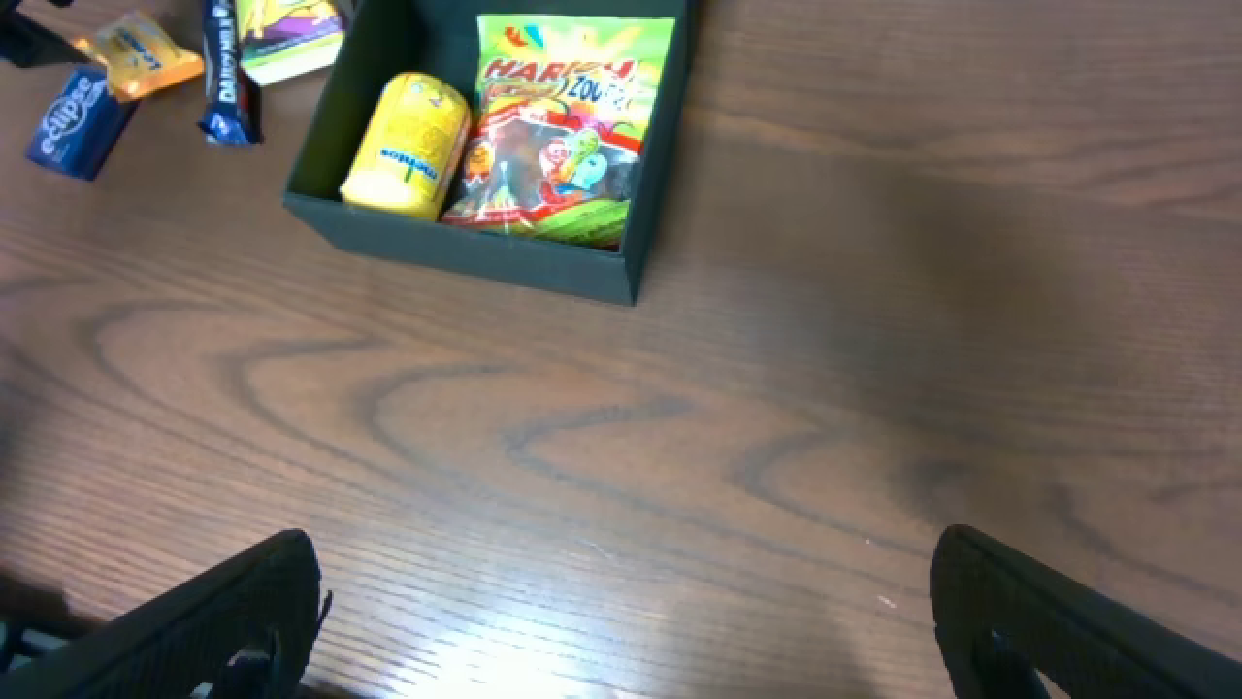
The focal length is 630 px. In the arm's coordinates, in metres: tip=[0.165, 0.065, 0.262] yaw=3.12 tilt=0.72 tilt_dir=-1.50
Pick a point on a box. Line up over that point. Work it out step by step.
Box: at (412, 35)
Where the gripper would land: (655, 545)
Gap right in the image ≈ -0.165 m
Gap up in the image ≈ 0.336 m
Image right, in the arm's axes = (cos(yaw), sin(yaw)) = (cos(3.12), sin(3.12)) = (-1.000, 0.022)
Image up, in the arm's axes = (-sin(yaw), cos(yaw)) = (-0.022, -1.000)
Move = gap right · image right + gap up · image up = -0.165 · (-1.000, 0.022) + 0.336 · (-0.022, -1.000) = (0.158, -0.340) m
New position = tip + move = (0.165, 0.065) + (0.158, -0.340) = (0.323, -0.275) m
Length of the move = √(0.158² + (-0.340)²) = 0.375 m
Lined up before moving (within 0.02 m)? 0.375 ≥ 0.02, so no
